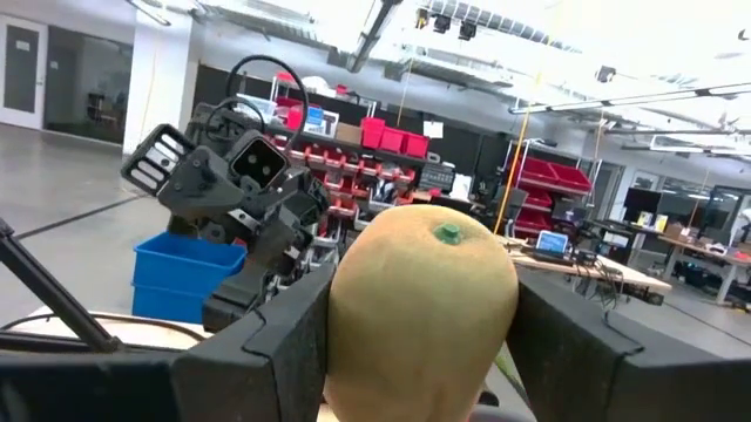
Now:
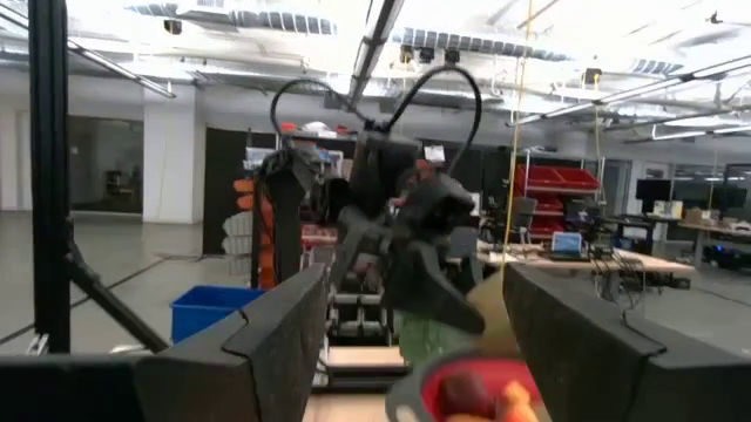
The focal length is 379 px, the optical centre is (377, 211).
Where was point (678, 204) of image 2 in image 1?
[663, 218]
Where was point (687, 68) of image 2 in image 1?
[701, 83]
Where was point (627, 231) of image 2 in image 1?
[608, 236]
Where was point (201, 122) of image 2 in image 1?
[194, 57]
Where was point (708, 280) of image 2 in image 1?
[675, 296]
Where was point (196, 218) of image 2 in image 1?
hidden
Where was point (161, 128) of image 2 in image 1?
[151, 56]
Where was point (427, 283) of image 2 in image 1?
moved
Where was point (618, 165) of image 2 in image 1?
[611, 170]
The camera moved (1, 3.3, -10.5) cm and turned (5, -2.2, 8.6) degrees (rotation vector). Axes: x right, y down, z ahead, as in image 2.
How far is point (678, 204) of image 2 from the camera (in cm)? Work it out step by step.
Same point in image 1: (663, 218)
Lens distortion: small
With the camera's turn undone = (663, 218) rotated by (-5, 2.2, -8.6) degrees = (687, 206)
Parallax in x = 687 - 678 = 9 px, too small to triangulate
Depth ~ 473.4 cm
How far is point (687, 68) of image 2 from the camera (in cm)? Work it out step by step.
Same point in image 1: (701, 83)
Lens distortion: small
With the camera's turn undone = (701, 83) rotated by (-5, 2.2, -8.6) degrees = (696, 68)
Parallax in x = 696 - 687 = 9 px, too small to triangulate
Depth ~ 440.6 cm
